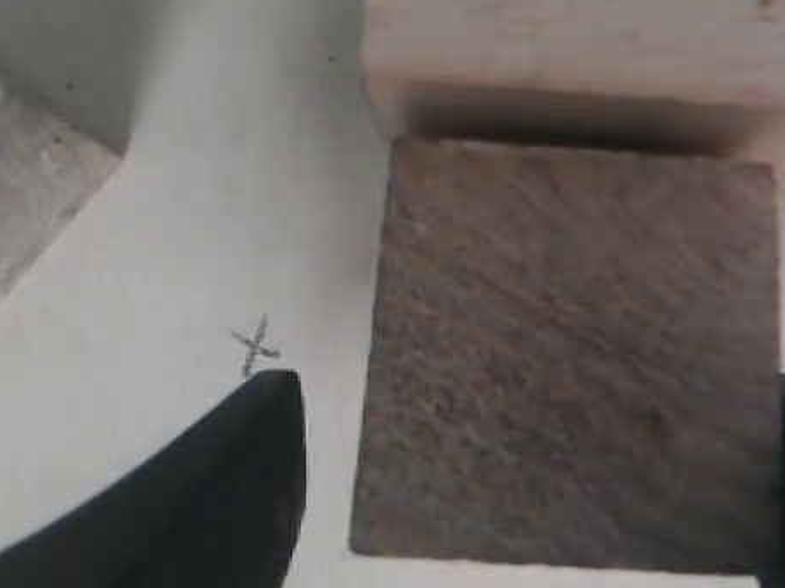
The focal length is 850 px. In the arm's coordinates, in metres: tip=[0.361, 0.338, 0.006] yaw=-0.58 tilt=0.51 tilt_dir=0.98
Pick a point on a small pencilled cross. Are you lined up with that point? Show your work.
Small pencilled cross: at (258, 346)
Where the gripper would land: (515, 424)
Offset right in the picture ≈ -0.045 m
Offset up in the picture ≈ 0.010 m
Picture right, in the arm's axes = (cos(yaw), sin(yaw)) = (cos(-0.58), sin(-0.58)) = (0.836, -0.548)
Picture up, in the arm's axes = (-sin(yaw), cos(yaw)) = (0.548, 0.836)
Move = offset right * picture right + offset up * picture up = -0.045 * (0.836, -0.548) + 0.010 * (0.548, 0.836) = (-0.032, 0.033) m
Goal = tip + move = (0.361, 0.338) + (-0.032, 0.033) = (0.329, 0.371) m
Length of the move = sqrt((-0.032)^2 + 0.033^2) = 0.046 m
Lined up (within 0.02 m)? 0.046 >= 0.02, so no
